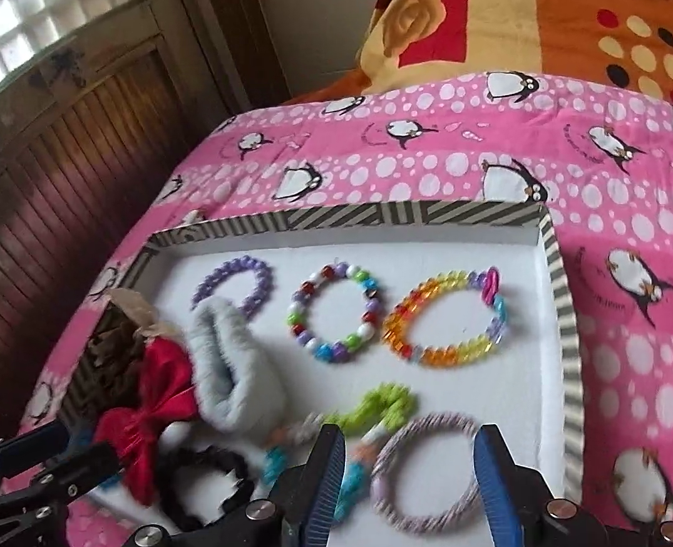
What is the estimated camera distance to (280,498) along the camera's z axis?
79 millimetres

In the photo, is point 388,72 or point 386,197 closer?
point 386,197

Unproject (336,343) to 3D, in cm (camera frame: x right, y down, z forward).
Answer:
(0.0, 4.1, 22.3)

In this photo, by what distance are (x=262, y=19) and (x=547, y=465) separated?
84.1 cm

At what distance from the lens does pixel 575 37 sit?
320 millimetres

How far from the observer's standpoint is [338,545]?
150mm

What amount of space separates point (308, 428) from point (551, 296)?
152mm

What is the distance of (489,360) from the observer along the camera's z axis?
0.634ft

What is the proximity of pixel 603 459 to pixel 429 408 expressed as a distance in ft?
0.314

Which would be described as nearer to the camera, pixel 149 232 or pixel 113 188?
pixel 149 232

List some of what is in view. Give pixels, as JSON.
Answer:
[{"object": "rainbow bracelet", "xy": [450, 320]}, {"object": "mixed-bead bracelet", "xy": [334, 314]}, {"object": "orange blanket", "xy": [556, 7]}, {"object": "woven lilac ring", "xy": [431, 477]}]

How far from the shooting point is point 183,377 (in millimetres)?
212

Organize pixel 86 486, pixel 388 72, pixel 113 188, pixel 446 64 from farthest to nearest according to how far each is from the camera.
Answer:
1. pixel 113 188
2. pixel 388 72
3. pixel 446 64
4. pixel 86 486

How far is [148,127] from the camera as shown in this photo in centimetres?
55.6

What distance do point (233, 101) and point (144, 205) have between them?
278 mm

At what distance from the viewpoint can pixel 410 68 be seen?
41.0 centimetres

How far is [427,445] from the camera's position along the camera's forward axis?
0.172 m

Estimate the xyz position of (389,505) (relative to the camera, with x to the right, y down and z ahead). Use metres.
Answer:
(0.022, 0.106, 0.154)
